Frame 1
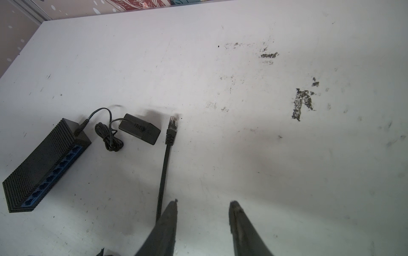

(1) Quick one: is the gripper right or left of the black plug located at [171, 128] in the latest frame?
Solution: right
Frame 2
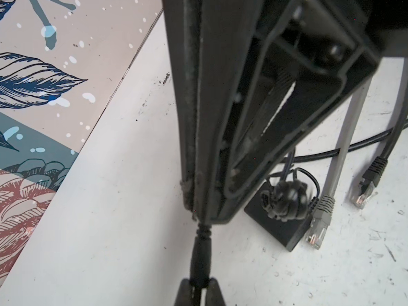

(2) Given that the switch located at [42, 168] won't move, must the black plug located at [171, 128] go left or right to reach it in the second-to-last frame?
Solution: left
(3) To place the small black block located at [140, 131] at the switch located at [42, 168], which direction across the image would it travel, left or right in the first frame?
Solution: left
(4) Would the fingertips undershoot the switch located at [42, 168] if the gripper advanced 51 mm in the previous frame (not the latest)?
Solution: yes
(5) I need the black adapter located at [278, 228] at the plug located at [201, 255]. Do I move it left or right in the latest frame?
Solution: left
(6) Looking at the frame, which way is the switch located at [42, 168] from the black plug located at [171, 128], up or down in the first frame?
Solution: down
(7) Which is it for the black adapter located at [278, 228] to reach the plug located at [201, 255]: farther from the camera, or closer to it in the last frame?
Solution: closer
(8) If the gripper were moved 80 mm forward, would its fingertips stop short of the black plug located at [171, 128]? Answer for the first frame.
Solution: yes
